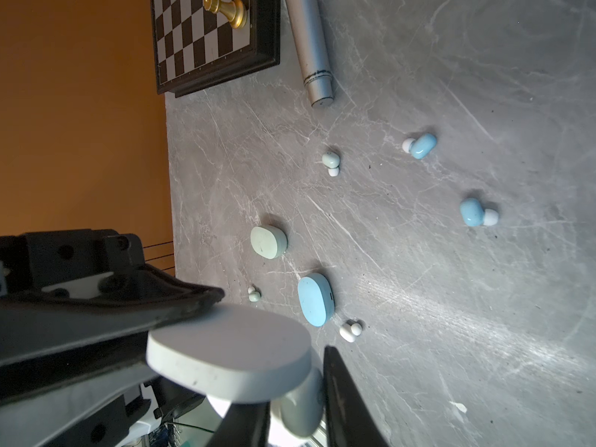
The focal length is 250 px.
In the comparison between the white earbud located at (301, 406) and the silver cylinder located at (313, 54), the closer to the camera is the white earbud.
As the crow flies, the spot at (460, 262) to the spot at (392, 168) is 4 in.
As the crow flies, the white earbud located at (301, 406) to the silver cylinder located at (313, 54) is 11 in.
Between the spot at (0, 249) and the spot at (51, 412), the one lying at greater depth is the spot at (0, 249).
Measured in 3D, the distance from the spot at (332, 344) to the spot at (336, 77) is 12 in.
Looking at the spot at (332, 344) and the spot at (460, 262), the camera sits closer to the spot at (460, 262).
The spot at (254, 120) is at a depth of 15 in.
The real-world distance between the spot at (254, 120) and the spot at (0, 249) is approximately 12 in.
